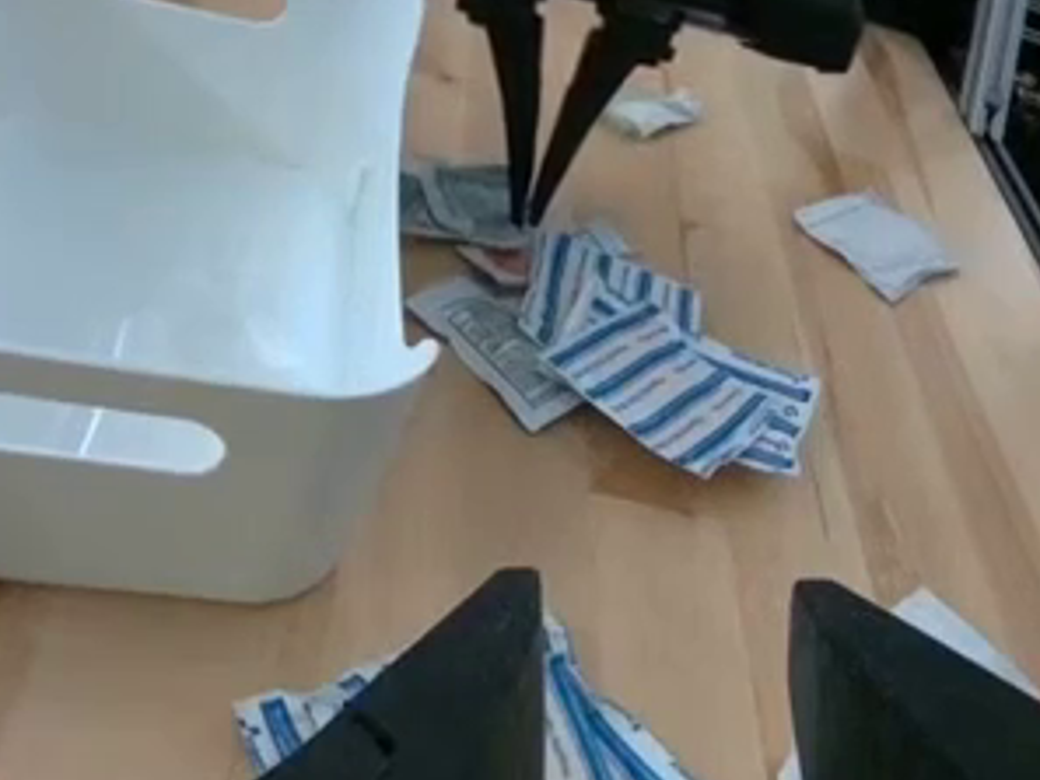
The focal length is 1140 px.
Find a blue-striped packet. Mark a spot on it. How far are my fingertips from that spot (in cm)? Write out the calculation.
Where the fingertips would meet: pixel (681, 625), depth ~ 11.0 cm
Blue-striped packet: pixel (688, 410), depth ~ 35.6 cm
Ahead = object depth - fingertip depth = 35.6 - 11.0 = 24.6 cm
Right of the fingertips ~ 2.5 cm
Down from the fingertips ~ -2.4 cm
Straight-line distance = sqrt(ahead**2 + right**2 + down**2) = sqrt(24.6**2 + 2.5**2 + (-2.4)**2) = 24.8 cm
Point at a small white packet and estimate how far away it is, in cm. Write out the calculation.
Pixel: (891, 246)
Edge pixels: (828, 199), (926, 279)
Size in pixels = sqrt((926 - 828)**2 + (279 - 199)**2) = 127 px
Physical size ~ 5.5 cm
Distance from the camera = focal length * physical size / size in pixels = 1140 * 5.5 / 127 = 49.4 cm
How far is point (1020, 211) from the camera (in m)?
0.563
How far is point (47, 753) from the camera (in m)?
0.232
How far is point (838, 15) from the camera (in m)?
0.364
